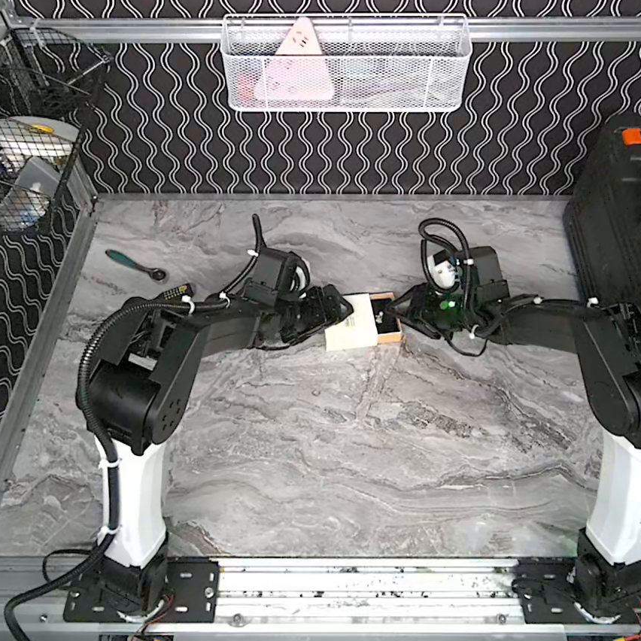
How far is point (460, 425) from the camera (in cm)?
91.4
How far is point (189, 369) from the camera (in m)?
0.559
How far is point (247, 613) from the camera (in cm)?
75.3
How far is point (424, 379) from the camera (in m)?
0.968
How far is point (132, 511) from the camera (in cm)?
59.7
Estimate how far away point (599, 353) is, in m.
0.551
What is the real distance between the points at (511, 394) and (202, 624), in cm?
57.6
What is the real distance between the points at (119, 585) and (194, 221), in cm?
70.1
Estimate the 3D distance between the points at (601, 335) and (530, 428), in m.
0.402
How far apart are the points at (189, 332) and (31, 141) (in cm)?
46.2
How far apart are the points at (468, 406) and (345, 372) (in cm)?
21.2
